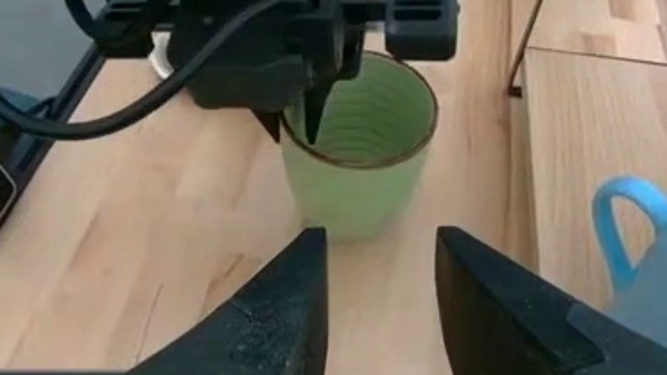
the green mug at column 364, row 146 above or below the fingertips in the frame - above
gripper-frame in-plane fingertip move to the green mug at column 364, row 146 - right 1.2 centimeters and down 7.3 centimeters
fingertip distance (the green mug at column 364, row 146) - 26.7 centimeters
